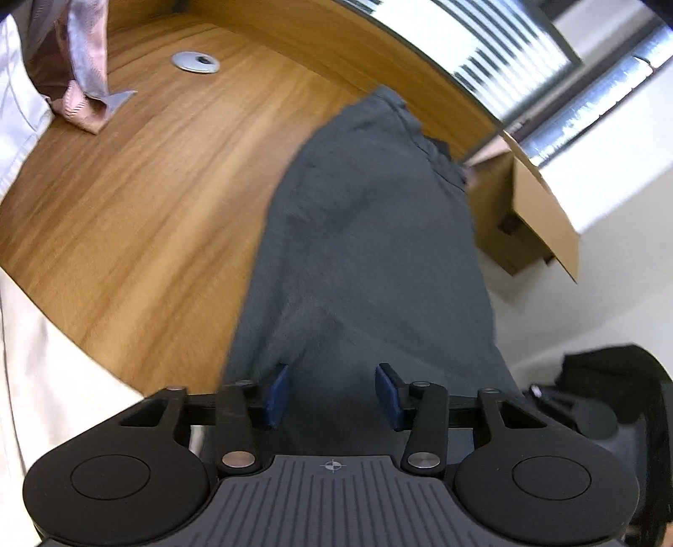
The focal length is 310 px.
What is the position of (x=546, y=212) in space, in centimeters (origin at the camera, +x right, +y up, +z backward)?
(43.5, 15.5, -52.9)

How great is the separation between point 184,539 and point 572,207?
0.996 metres

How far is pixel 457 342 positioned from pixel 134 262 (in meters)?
0.260

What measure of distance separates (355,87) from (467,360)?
0.447 metres

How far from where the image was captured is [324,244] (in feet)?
0.756

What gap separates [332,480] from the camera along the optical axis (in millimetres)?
52

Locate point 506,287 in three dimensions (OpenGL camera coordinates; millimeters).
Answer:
(512, 1, -843)

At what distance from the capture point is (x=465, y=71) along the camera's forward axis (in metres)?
0.394

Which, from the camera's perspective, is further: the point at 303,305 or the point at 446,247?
the point at 446,247

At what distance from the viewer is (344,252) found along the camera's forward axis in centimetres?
23.9

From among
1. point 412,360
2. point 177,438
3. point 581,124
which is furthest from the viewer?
point 581,124

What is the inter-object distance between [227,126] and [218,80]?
9.6 centimetres

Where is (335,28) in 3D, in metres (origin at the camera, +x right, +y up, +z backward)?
(0.001, 0.405, -0.369)

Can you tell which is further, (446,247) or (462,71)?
(462,71)

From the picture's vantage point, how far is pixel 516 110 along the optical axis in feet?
1.377

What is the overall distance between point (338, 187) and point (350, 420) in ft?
0.586

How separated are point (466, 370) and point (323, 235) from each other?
0.558 ft

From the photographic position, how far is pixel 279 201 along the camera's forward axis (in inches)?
8.94

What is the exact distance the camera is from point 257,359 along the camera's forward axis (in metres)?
0.168

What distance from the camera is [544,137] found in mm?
1036

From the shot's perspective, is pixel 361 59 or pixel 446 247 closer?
pixel 446 247

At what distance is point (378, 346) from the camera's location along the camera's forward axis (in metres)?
0.218

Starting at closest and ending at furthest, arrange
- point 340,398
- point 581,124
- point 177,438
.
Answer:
1. point 177,438
2. point 340,398
3. point 581,124
